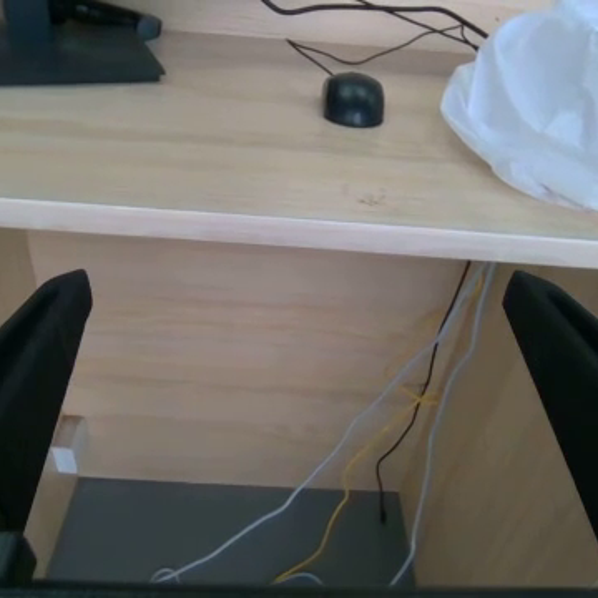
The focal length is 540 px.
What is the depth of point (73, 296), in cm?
12.0
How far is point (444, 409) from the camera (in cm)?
98.2
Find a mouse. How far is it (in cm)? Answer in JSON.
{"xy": [352, 92], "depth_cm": 44.2}
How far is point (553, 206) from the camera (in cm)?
34.1
